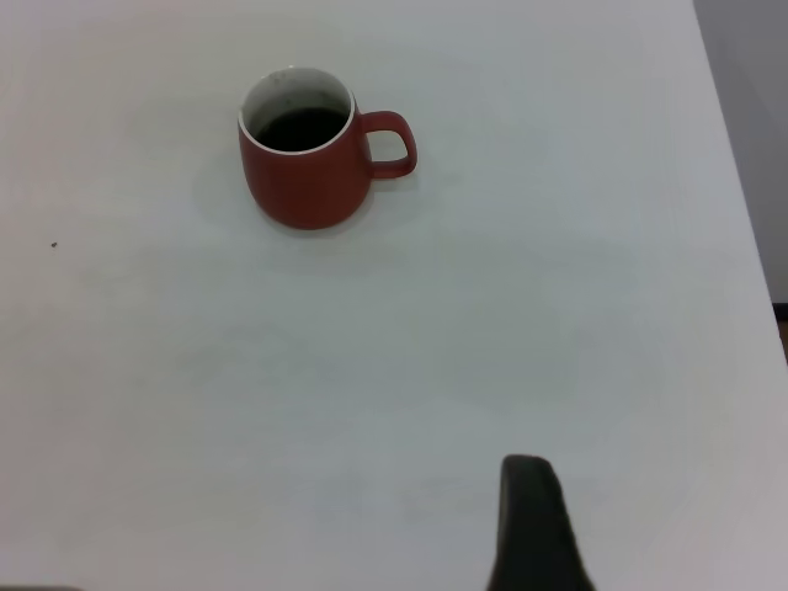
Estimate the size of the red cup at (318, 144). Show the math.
True size ≈ 11.3 cm
Edge pixels: (268, 75), (361, 203)
Size in pixels = √((361 - 268)² + (203 - 75)²) = 158 px
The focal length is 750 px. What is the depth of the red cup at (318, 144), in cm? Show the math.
Distance = focal length · true size / size in pixels = 750 · 11.3 / 158 = 53.6 cm
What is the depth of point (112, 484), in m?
0.48
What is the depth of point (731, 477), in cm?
47.9
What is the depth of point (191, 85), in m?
0.65
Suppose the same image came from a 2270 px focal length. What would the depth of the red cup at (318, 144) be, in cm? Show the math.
Distance = focal length · true size / size in pixels = 2270 · 11.3 / 158 = 162.3 cm
